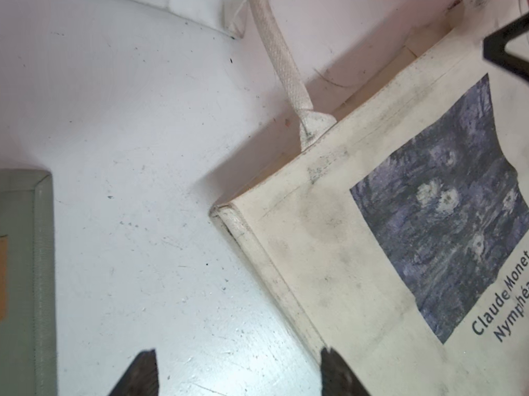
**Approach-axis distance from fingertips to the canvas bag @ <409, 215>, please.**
Estimated 20.0 centimetres.

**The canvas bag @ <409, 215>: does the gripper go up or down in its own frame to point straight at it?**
It's down in the gripper's frame.

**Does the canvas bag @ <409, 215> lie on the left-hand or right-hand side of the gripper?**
For the canvas bag @ <409, 215>, it's right.

